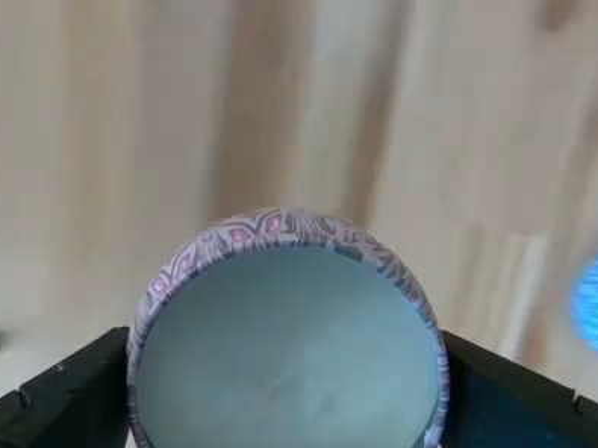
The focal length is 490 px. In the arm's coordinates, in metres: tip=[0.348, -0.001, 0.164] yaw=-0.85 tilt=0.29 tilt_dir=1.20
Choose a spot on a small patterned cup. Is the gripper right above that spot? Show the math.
Small patterned cup: pixel (286, 371)
Going straight down, the gripper lands at: (280, 362)
Gap right in the picture ≈ 0.002 m
Gap up in the picture ≈ 0.002 m
Picture right, in the arm's axes = (cos(yaw), sin(yaw)) = (cos(-0.85), sin(-0.85)) = (0.660, -0.751)
Picture up, in the arm's axes = (-sin(yaw), cos(yaw)) = (0.751, 0.660)
Move = gap right × picture right + gap up × picture up = 0.002 × (0.660, -0.751) + 0.002 × (0.751, 0.660) = (0.003, 0.000) m
Goal = tip + move = (0.348, -0.001) + (0.003, 0.000) = (0.351, -0.001) m
Length of the move = √(0.003² + 0.000²) = 0.003 m
Lined up (within 0.02 m)? 0.003 < 0.02, so yes
